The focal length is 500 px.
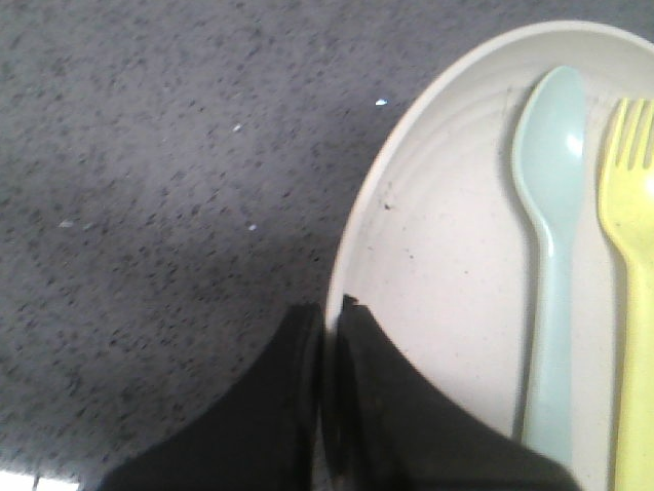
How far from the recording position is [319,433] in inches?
4.74

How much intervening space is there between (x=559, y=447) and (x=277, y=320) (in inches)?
4.88

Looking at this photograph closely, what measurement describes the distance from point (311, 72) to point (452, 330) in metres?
0.172

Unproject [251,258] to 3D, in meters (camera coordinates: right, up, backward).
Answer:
(-0.036, -0.006, -0.240)

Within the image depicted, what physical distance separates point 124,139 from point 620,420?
24.1 centimetres

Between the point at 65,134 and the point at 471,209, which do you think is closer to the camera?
the point at 471,209

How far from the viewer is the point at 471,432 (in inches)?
2.71

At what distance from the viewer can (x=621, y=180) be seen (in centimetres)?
20.3

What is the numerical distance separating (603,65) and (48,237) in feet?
0.741

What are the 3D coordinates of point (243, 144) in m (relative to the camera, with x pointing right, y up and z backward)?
(-0.042, 0.051, -0.252)

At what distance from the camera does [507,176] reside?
0.182 meters

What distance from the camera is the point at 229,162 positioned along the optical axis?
0.247 metres

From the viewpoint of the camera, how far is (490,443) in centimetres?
6.7

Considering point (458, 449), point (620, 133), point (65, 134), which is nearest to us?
point (458, 449)

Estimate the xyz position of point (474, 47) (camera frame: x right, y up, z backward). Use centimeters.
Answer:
(9.6, 12.9, -32.4)

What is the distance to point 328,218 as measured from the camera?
25.9cm

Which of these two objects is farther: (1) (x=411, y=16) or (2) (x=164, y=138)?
(1) (x=411, y=16)

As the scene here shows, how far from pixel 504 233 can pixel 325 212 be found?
0.335 ft

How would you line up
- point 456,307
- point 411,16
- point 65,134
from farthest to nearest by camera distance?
1. point 411,16
2. point 65,134
3. point 456,307

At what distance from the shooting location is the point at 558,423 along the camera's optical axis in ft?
0.616

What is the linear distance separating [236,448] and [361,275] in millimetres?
87

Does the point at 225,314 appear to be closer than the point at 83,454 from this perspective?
No

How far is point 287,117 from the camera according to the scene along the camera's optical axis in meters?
0.264
